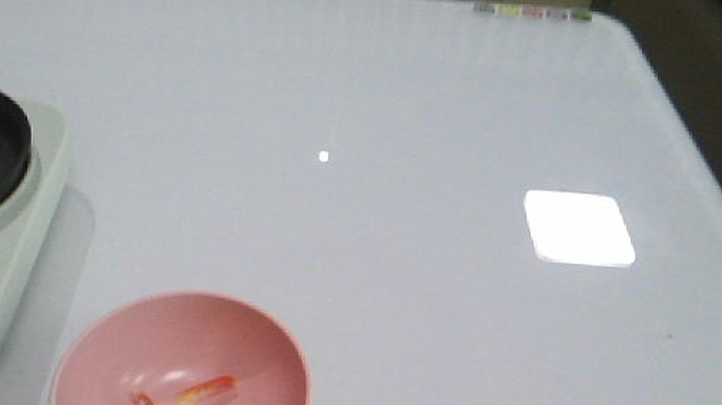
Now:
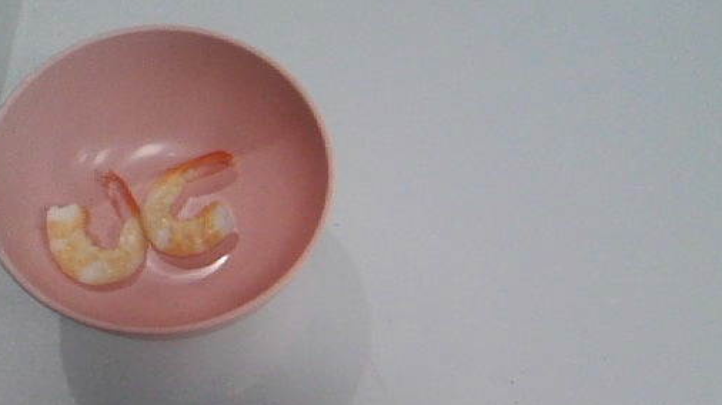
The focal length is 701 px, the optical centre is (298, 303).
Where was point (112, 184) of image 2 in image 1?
[142, 402]
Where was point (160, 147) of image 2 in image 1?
[180, 374]
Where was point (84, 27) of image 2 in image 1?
[126, 292]
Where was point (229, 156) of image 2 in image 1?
[231, 380]
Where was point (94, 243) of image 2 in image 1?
out of view
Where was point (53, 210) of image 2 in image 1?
out of view
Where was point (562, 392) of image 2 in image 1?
out of view
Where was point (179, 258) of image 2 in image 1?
out of view
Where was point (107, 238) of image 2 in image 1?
out of view
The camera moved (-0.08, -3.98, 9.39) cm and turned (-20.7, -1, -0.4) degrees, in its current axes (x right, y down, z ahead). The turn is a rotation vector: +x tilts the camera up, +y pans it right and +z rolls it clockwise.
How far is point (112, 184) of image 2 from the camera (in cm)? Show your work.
In image 1: (142, 402)
Lens distortion: small
With the camera's turn undone = (142, 402) rotated by (20.7, 1, 0.4) degrees = (153, 145)
Parallax in x = 153 - 112 = 41 px
Pixels from centre = 153 - 298 = -145 px
Depth = (focal length · move right - pixels from centre · move ahead) / parallax = (701 · (-0.08) - (-145) · 9.39) / 41 = (-56.08 - (-1361.55)) / 41 = 1305.47 / 41 = 31.8 cm
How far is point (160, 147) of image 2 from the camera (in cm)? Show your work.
In image 1: (180, 374)
Lens distortion: small
With the camera's turn undone = (180, 374) rotated by (20.7, 1, 0.4) degrees = (190, 116)
Parallax in y = 116 - 147 = -31 px
Pixels from centre = 116 - 303 = -187 px
Depth = (focal length · move down - pixels from centre · move ahead) / parallax = (701 · (-3.98) - (-187) · 9.39) / (-31) = (-2789.98 - (-1755.93)) / (-31) = -1034.05 / (-31) = 33.4 cm
